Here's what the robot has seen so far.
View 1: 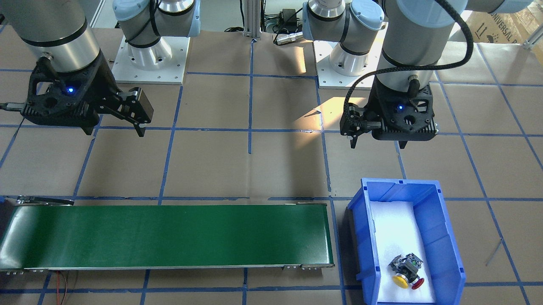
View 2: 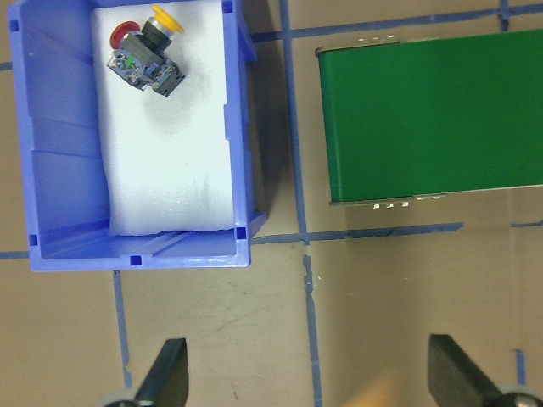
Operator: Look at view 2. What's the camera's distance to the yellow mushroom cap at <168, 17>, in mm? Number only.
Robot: 377
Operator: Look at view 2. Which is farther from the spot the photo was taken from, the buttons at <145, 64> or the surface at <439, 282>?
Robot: surface at <439, 282>
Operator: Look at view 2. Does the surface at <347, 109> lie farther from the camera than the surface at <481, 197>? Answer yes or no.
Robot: no
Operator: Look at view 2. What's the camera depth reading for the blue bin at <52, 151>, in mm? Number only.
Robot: 374
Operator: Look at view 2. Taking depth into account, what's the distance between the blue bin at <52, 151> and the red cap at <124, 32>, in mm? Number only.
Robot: 146
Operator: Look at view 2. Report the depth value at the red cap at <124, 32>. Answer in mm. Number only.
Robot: 410
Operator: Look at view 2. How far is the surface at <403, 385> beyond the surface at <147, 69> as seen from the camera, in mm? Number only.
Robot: 86
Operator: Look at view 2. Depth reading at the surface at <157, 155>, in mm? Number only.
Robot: 451
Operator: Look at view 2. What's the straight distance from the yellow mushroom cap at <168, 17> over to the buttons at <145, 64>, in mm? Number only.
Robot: 49
